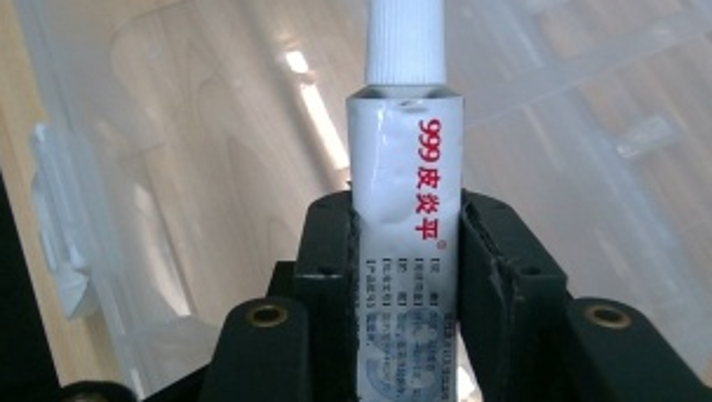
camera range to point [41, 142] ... 0.19 m.
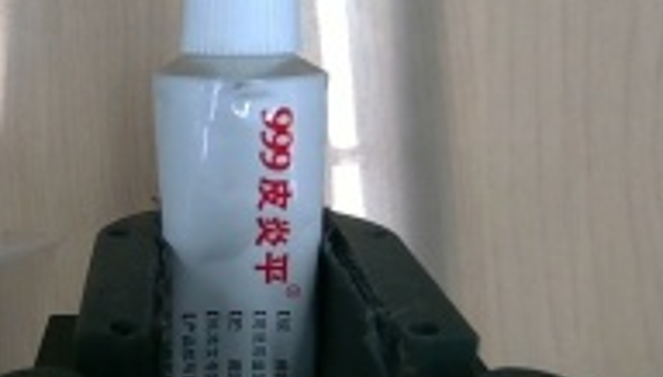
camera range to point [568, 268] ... 0.17 m.
